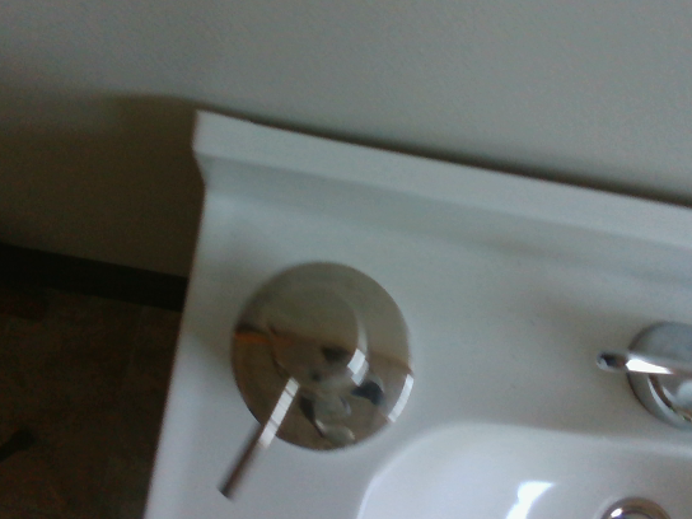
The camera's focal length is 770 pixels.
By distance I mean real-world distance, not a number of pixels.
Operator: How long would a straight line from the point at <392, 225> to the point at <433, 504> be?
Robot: 15.6 cm
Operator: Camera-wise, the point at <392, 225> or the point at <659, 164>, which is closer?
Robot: the point at <659, 164>
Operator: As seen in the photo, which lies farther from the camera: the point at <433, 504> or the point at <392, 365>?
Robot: the point at <433, 504>
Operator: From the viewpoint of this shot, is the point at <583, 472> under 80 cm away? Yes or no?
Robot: yes
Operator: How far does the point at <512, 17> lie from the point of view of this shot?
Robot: 25.0 cm
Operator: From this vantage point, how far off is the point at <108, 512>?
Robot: 122.0 cm
